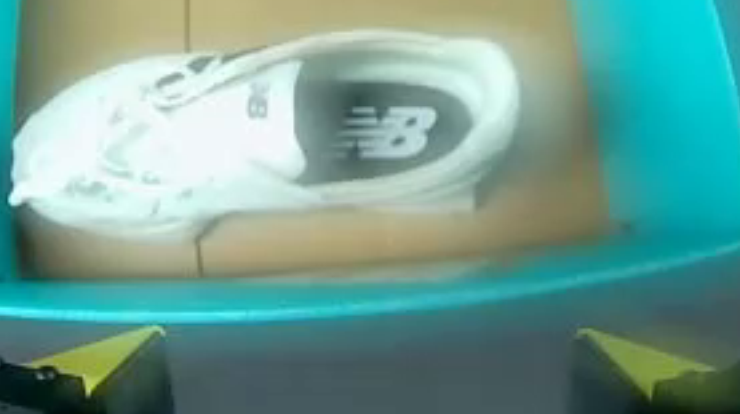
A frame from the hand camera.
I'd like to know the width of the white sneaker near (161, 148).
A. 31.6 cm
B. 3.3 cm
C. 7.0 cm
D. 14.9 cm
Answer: C
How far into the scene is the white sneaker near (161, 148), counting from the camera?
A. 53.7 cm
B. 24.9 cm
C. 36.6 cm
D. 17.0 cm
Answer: B
